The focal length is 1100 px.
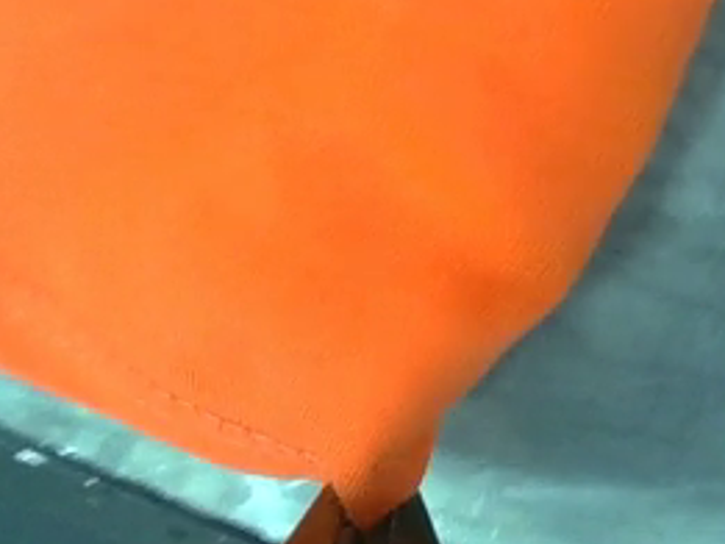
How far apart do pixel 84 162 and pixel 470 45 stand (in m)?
0.051

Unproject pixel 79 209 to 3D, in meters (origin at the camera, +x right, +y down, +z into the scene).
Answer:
(-0.033, -0.007, 0.129)

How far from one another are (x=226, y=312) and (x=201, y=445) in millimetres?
32

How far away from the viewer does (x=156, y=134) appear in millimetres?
116

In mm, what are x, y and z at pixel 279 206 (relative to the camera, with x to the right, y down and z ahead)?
(-9, -7, 117)

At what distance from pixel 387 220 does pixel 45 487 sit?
14.7cm

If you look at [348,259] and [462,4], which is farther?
[348,259]

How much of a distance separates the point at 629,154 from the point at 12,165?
7.0 cm

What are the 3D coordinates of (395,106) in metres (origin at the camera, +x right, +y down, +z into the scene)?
(0.003, -0.015, 0.101)

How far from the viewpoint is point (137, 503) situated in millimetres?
220

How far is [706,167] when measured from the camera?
9.7 cm

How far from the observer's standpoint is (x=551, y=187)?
0.327 ft

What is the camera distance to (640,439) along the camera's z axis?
0.441 feet

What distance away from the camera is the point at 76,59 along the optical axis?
11.1 centimetres

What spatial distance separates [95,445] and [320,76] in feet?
0.409

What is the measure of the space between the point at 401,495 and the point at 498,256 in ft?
0.139

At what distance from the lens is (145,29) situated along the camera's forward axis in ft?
0.345

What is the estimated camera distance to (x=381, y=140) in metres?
0.104

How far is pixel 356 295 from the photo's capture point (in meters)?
0.121

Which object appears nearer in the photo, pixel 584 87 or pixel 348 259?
pixel 584 87
